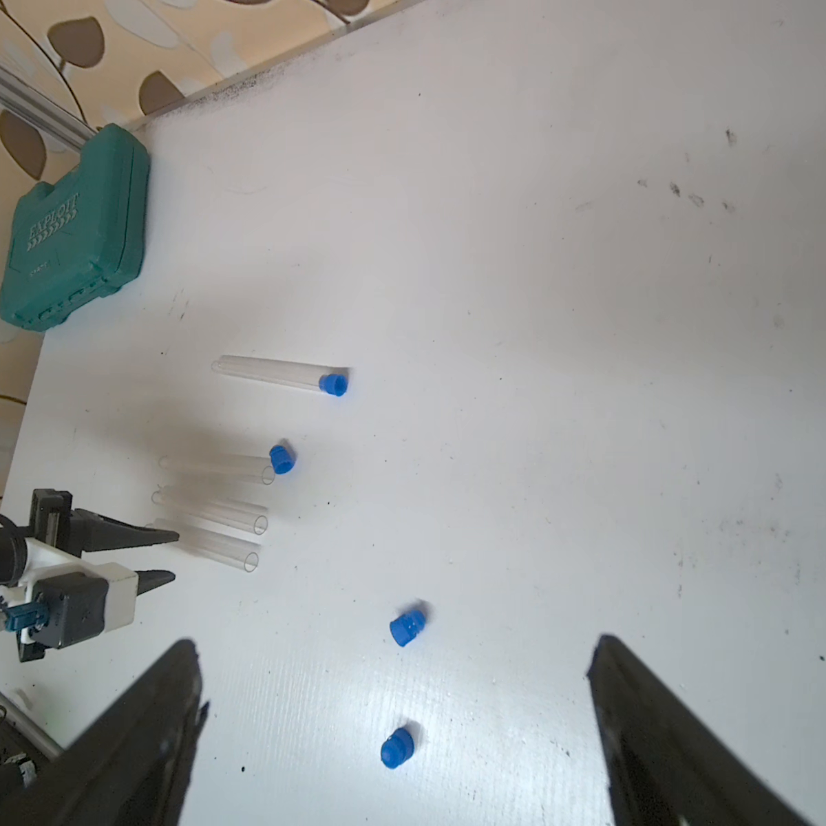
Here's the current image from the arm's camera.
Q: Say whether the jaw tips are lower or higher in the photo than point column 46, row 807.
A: higher
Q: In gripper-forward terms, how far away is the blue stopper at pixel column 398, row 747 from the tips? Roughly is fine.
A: 4 in
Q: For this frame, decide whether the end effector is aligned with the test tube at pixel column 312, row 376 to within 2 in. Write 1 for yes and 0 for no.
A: 0
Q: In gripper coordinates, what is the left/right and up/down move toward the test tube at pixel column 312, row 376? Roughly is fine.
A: left by 3 in, down by 3 in
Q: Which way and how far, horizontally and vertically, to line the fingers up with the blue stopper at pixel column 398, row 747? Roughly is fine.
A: right by 0 in, down by 9 in
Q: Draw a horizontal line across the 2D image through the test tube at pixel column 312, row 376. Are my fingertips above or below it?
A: below
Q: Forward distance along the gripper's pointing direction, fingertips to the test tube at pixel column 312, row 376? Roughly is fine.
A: 12 in
